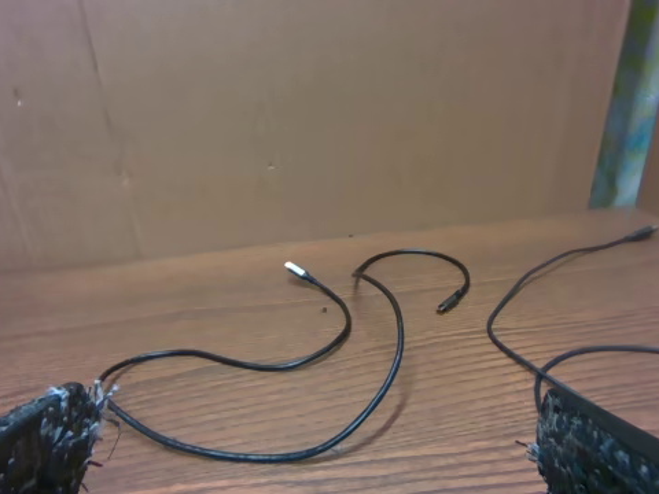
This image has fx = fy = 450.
(1) Next, the distance between point (558,77) and the pale greenish strip at pixel (636,95). Answer in cm.
Solution: 13.4cm
(2) What's the distance between point (622,413) and the brown panel wall at pixel (298,111) in cm?
Solution: 45.9cm
(3) Say the depth of the pale greenish strip at pixel (636,95). Answer in cm.
Solution: 62.5cm
(4) How far off is point (147,291) from whoever took this picture in cm?
Solution: 53.2cm
(5) Does the brown panel wall at pixel (298,111) lie farther from the camera than point (400,383)? Reply YES or NO.
Solution: YES
